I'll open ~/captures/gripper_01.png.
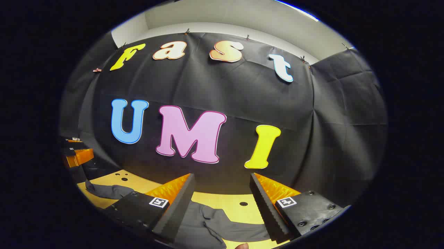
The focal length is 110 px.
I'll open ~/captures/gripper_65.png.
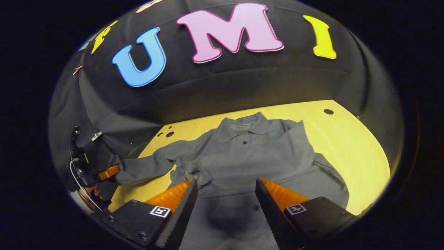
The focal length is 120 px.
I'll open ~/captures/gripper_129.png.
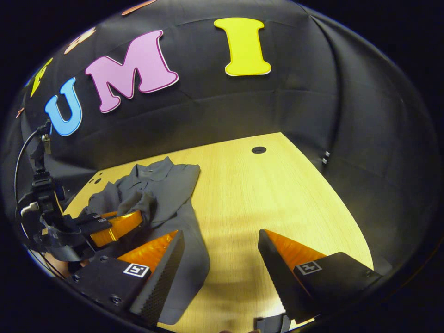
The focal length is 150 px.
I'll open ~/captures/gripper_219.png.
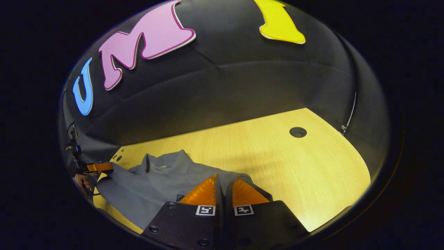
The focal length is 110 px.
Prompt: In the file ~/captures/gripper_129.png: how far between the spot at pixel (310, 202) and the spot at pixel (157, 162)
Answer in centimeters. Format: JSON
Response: {"estimate_cm": 54.5}

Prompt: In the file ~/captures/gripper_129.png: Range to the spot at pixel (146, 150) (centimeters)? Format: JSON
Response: {"estimate_cm": 61.9}

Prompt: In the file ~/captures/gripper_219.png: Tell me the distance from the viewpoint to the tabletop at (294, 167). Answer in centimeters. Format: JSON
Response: {"estimate_cm": 19.4}

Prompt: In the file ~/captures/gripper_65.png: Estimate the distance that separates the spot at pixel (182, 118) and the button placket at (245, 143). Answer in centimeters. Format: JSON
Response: {"estimate_cm": 39.8}

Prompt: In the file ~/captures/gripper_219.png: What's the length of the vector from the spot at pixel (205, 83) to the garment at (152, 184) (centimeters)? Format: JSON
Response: {"estimate_cm": 33.3}

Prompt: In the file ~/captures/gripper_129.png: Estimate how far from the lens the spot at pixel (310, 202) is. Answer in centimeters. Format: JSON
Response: {"estimate_cm": 28.2}

